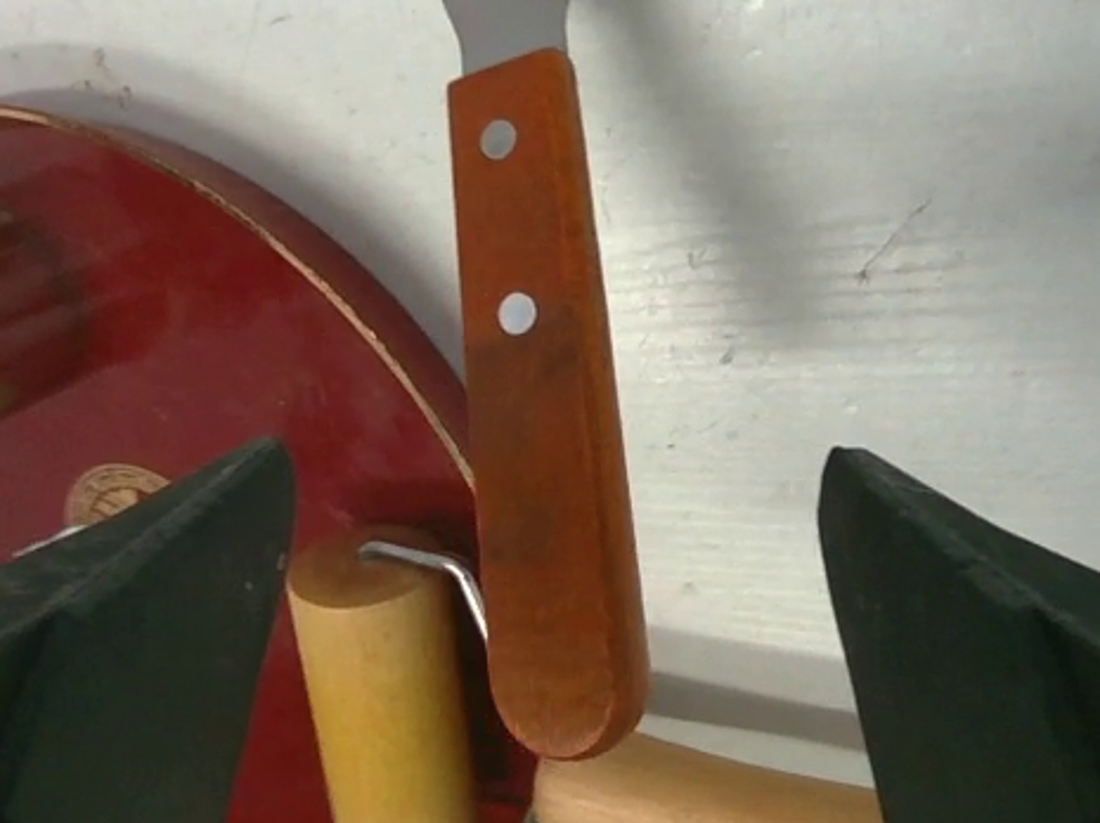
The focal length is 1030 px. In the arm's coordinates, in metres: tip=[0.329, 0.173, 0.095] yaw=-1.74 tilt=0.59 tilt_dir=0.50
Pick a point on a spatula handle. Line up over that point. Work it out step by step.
Spatula handle: at (557, 547)
Going straight down, the gripper lands at: (576, 432)
Error right in the picture ≈ 0.001 m
Error up in the picture ≈ -0.016 m
Picture right, in the arm's axes = (cos(yaw), sin(yaw)) = (cos(-1.74), sin(-1.74)) = (-0.168, -0.986)
Picture up, in the arm's axes = (-sin(yaw), cos(yaw)) = (0.986, -0.168)
Move = error right · picture right + error up · picture up = 0.001 · (-0.168, -0.986) + (-0.016) · (0.986, -0.168) = (-0.016, 0.002) m
Target = tip + move = (0.329, 0.173) + (-0.016, 0.002) = (0.313, 0.175) m
Distance to move = √((-0.016)² + 0.002²) = 0.016 m
Lined up before the move (within 0.02 m)? 0.016 < 0.02, so yes
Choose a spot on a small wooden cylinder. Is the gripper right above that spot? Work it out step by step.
Small wooden cylinder: at (370, 606)
Going straight down, the gripper lands at: (576, 432)
Error right in the picture ≈ -0.072 m
Error up in the picture ≈ -0.088 m
Picture right, in the arm's axes = (cos(yaw), sin(yaw)) = (cos(-1.74), sin(-1.74)) = (-0.168, -0.986)
Picture up, in the arm's axes = (-sin(yaw), cos(yaw)) = (0.986, -0.168)
Move = error right · picture right + error up · picture up = -0.072 · (-0.168, -0.986) + (-0.088) · (0.986, -0.168) = (-0.075, 0.086) m
Target = tip + move = (0.329, 0.173) + (-0.075, 0.086) = (0.254, 0.259) m
Distance to move = √((-0.075)² + 0.086²) = 0.114 m
Lined up (within 0.02 m)? 0.114 ≥ 0.02, so no
